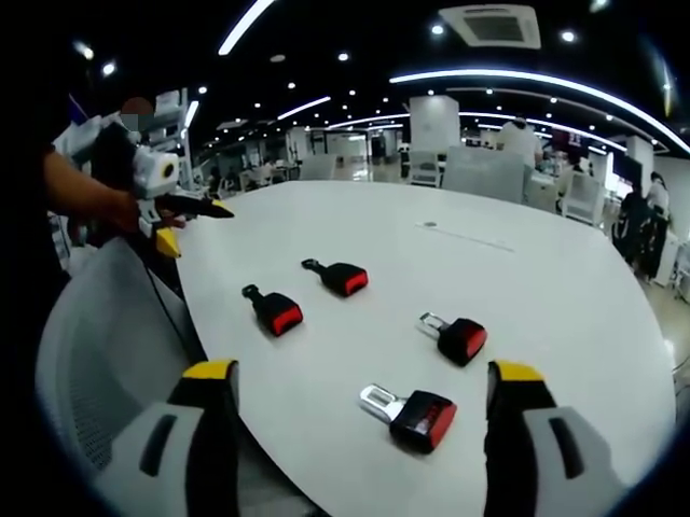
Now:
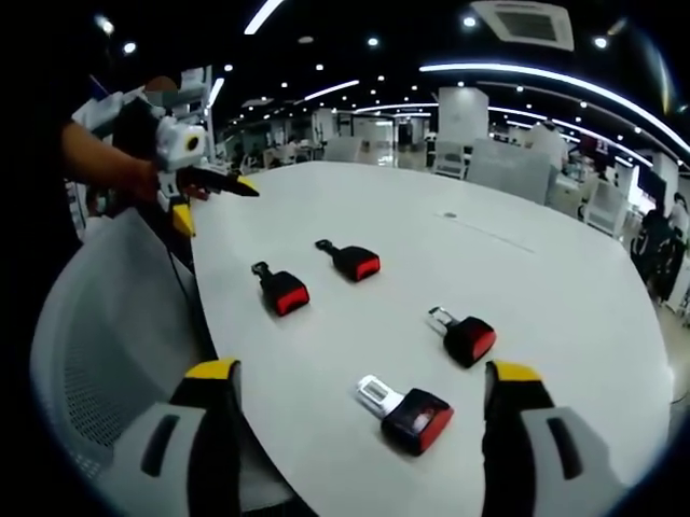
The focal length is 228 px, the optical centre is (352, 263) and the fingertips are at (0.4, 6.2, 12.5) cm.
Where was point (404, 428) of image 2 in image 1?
[414, 429]
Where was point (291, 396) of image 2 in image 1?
[296, 412]
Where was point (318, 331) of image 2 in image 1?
[314, 347]
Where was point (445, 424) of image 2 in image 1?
[450, 421]
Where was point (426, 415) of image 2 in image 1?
[432, 413]
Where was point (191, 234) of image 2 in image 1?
[176, 255]
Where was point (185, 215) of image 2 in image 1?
[169, 237]
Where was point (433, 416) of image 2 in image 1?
[439, 413]
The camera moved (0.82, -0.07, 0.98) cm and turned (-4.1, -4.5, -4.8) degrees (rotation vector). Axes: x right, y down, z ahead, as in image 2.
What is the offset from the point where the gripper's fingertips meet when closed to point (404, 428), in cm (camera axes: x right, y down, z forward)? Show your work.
In image 1: (414, 429)
Lens distortion: too large to triangulate
Depth ≈ 13.3 cm
Right of the camera ≈ 3.9 cm
Down from the camera ≈ 12.3 cm
From the fingertips = (right, down, depth) - fingertips = (3.9, 12.3, 13.3) - (0.4, 6.2, 12.5) = (3.5, 6.1, 0.8) cm
Between the fingers? no
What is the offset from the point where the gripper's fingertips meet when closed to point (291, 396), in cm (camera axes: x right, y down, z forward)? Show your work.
In image 1: (296, 412)
Lens distortion: too large to triangulate
Depth ≈ 18.5 cm
Right of the camera ≈ -5.9 cm
Down from the camera ≈ 12.8 cm
From the fingertips = (right, down, depth) - fingertips = (-5.9, 12.8, 18.5) - (0.4, 6.2, 12.5) = (-6.3, 6.6, 6.0) cm
Between the fingers? no
